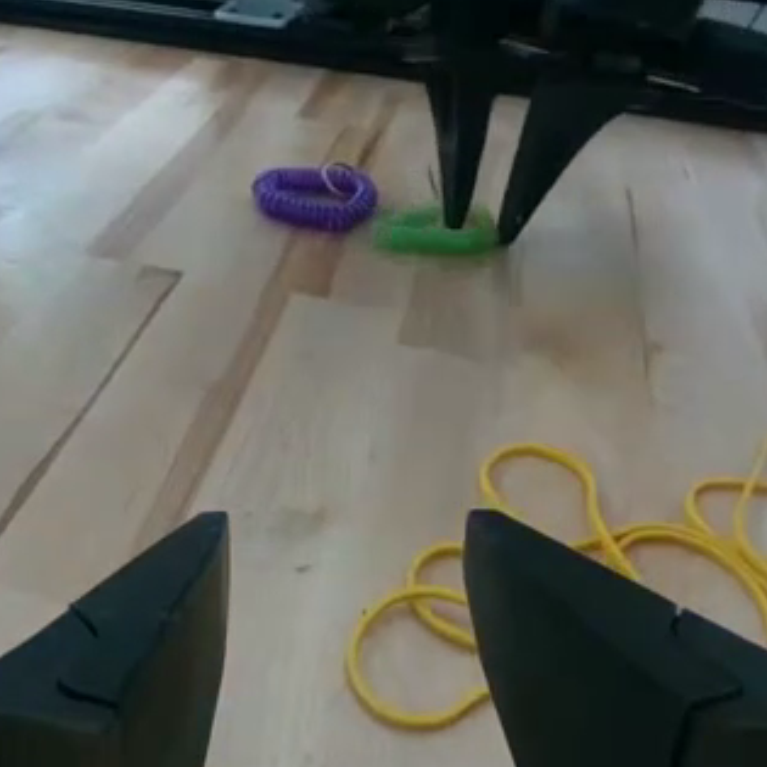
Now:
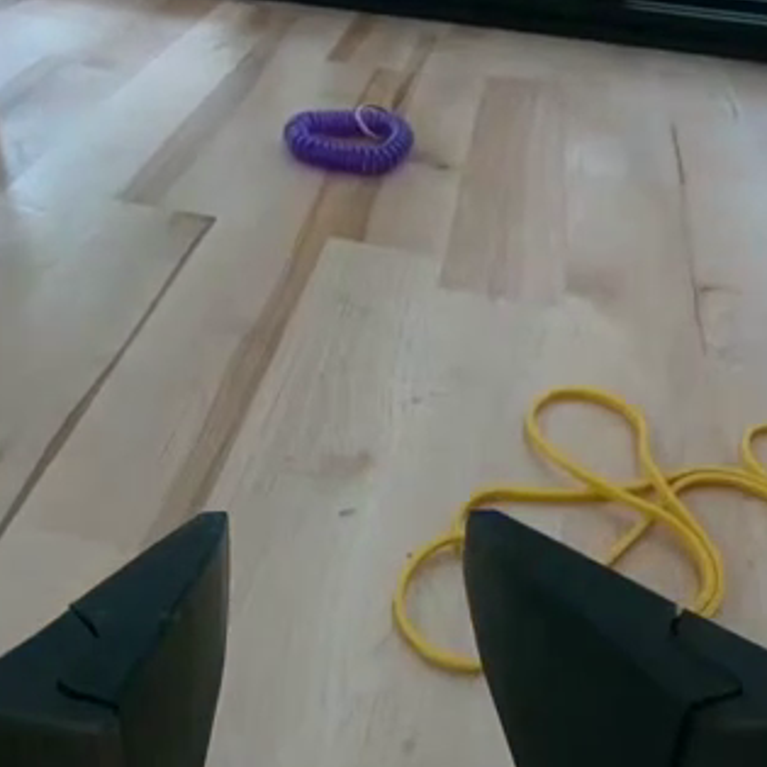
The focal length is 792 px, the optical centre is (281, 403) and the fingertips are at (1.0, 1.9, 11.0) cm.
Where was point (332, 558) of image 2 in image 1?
[288, 615]
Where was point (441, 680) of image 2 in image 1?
[392, 737]
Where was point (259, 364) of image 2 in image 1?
[222, 419]
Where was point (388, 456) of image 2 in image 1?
[345, 512]
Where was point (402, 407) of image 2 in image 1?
[360, 463]
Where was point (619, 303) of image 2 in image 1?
[572, 361]
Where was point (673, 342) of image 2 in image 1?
[623, 399]
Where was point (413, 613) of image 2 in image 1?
[364, 671]
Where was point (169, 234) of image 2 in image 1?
[137, 289]
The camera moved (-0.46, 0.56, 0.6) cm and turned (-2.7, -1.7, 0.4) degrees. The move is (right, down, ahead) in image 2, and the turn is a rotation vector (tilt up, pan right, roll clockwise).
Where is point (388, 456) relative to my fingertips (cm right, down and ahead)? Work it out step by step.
In image 1: (345, 512)
Lens distortion: small
Without the rotation = (345, 512) rotated by (2.7, 1.7, -0.4) degrees = (369, 474)
Parallax in x = 369 - 388 = -19 px
Pixels from centre = 369 - 281 = 88 px
Depth = (focal length * move right - pixels from centre * move ahead) / parallax = (792 * (-0.46) - 88 * 0.6) / (-19) = (-364.32 - 52.8) / (-19) = -417.12 / (-19) = 22.0 cm
Right of the camera = (x - centre x) * depth / focal length = (388 - 281) * 22.0 / 792 = 3.0 cm
Down from the camera = (y - centre y) * depth / focal length = (456 - 403) * 22.0 / 792 = 1.5 cm
Offset = (right, down, depth) - fingertips = (3.0, 1.5, 22.0) - (1.0, 1.9, 11.0) = (2.0, -0.4, 11.0) cm
Between the fingers? no
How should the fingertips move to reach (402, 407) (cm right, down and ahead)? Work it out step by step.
In image 1: (360, 463)
Lens distortion: small
Without the rotation = (360, 463) rotated by (2.7, 1.7, -0.4) degrees = (384, 425)
Parallax in x = 384 - 402 = -18 px
Pixels from centre = 384 - 281 = 103 px
Depth = (focal length * move right - pixels from centre * move ahead) / parallax = (792 * (-0.46) - 103 * 0.6) / (-18) = (-364.32 - 61.8) / (-18) = -426.12 / (-18) = 23.7 cm
Right of the camera = (x - centre x) * depth / focal length = (402 - 281) * 23.7 / 792 = 3.6 cm
Down from the camera = (y - centre y) * depth / focal length = (407 - 403) * 23.7 / 792 = 0.1 cm
Offset = (right, down, depth) - fingertips = (3.6, 0.1, 23.7) - (1.0, 1.9, 11.0) = (2.6, -1.8, 12.7) cm
Between the fingers? no
